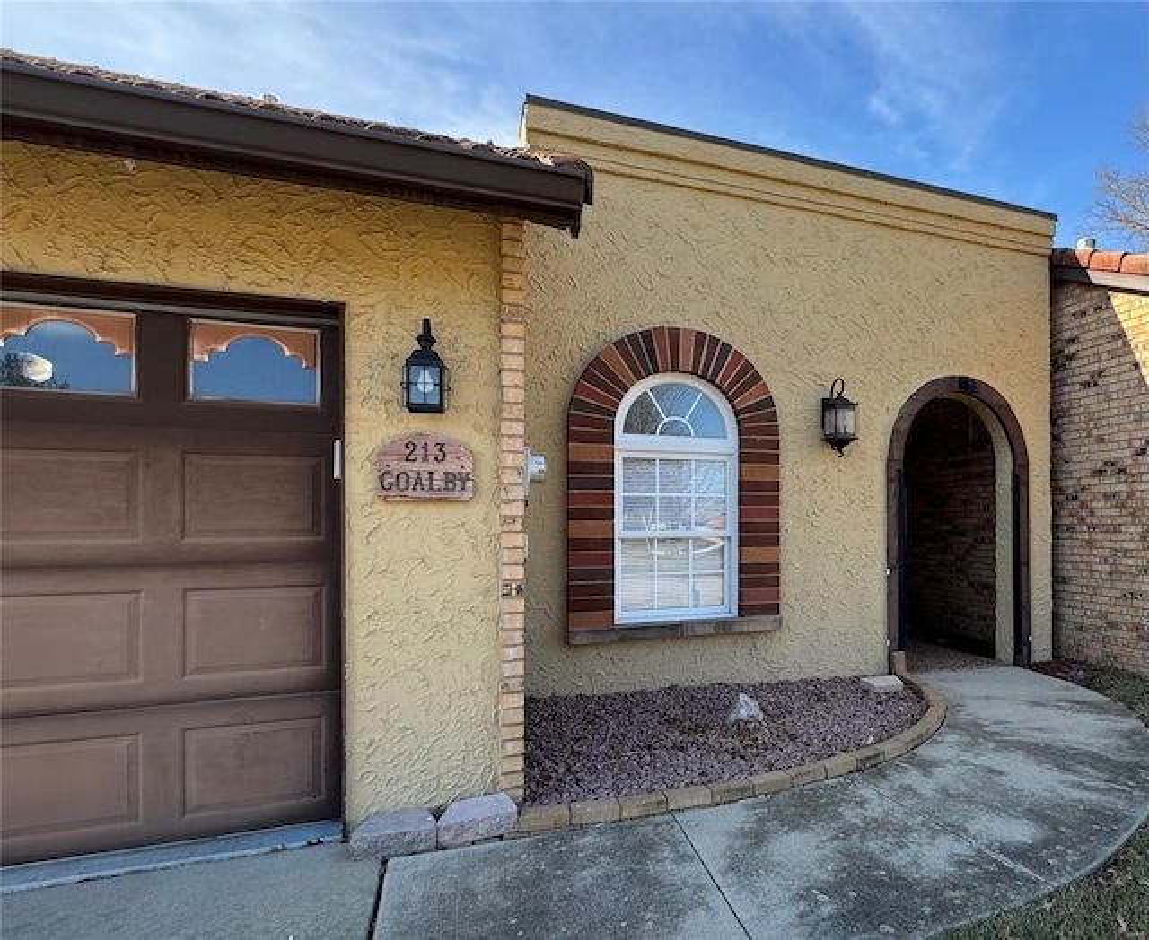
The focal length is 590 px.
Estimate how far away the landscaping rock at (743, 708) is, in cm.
454.3
